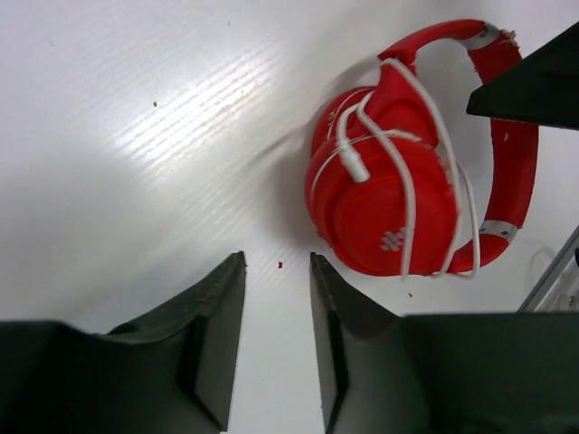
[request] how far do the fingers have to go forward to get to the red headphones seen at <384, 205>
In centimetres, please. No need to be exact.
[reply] I'd say 4 cm.
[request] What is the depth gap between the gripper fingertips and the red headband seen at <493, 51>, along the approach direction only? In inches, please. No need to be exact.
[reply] 6 in more.
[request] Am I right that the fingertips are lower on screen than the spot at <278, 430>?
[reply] No.
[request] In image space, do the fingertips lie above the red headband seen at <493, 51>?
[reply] No.
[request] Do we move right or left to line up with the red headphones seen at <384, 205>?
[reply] From what I can see, right.
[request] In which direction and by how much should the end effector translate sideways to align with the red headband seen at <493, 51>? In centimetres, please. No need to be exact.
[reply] It comes to 13 cm to the right.
